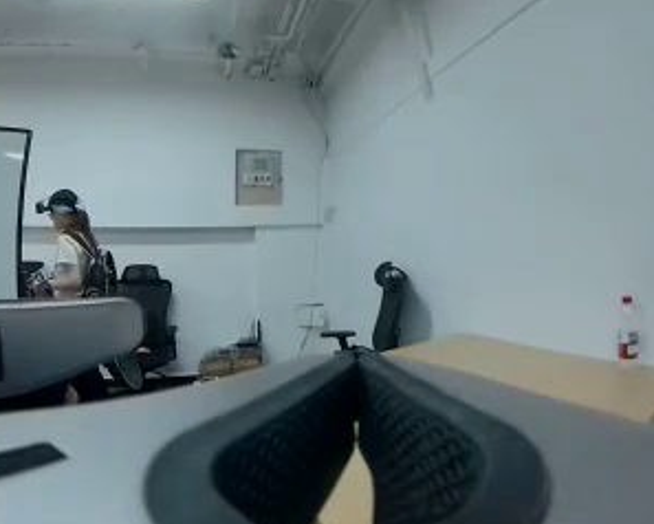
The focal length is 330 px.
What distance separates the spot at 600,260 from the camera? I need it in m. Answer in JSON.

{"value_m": 0.93}

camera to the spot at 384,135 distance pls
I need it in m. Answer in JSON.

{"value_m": 2.25}

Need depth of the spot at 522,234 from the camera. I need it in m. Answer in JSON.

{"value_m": 1.23}

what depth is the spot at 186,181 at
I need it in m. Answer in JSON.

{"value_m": 3.02}

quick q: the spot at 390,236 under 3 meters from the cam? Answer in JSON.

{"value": true}

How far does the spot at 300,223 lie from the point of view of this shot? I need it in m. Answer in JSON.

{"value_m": 3.37}

